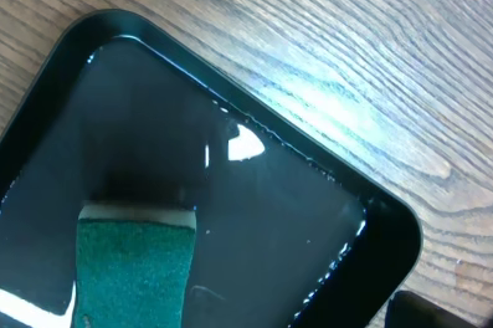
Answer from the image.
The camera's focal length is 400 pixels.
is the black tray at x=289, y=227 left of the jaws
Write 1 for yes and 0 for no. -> 0
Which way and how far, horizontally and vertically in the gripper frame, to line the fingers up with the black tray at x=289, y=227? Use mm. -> right: 55 mm / down: 56 mm
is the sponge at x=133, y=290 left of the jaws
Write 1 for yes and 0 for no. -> 1
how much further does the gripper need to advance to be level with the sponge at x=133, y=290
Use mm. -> approx. 73 mm
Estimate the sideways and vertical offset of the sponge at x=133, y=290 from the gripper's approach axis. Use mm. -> left: 26 mm / down: 63 mm
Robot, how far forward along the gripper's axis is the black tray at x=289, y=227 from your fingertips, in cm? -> approx. 11.4 cm
